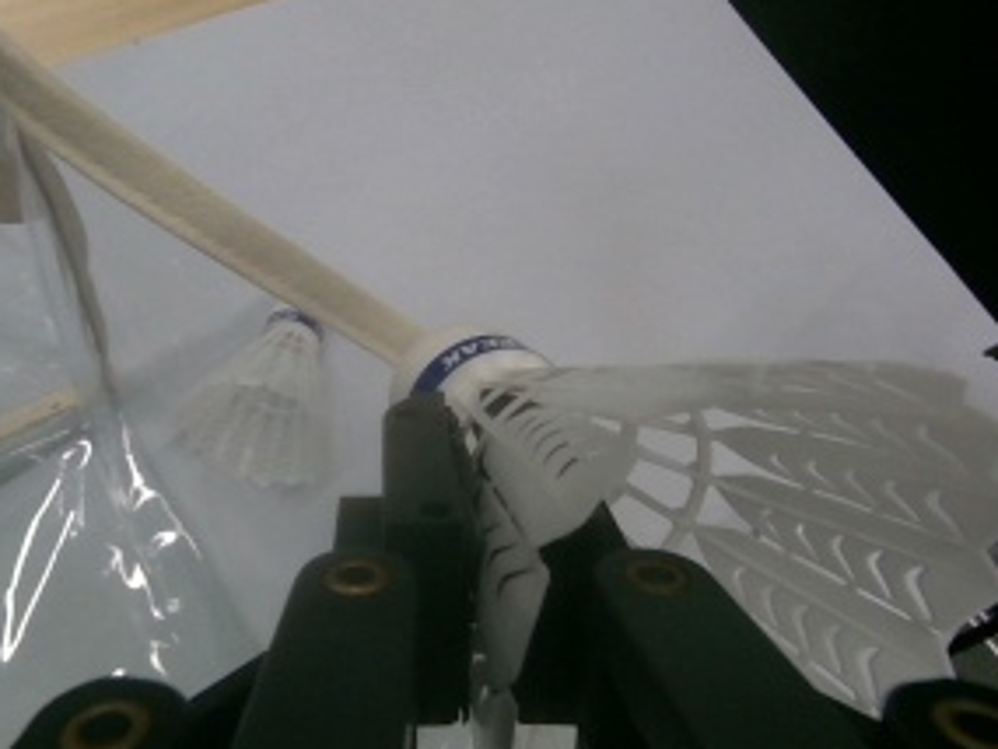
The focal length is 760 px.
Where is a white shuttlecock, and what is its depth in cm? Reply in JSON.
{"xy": [250, 421], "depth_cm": 32.9}
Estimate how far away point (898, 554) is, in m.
0.144
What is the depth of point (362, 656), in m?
0.063
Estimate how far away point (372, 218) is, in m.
0.382
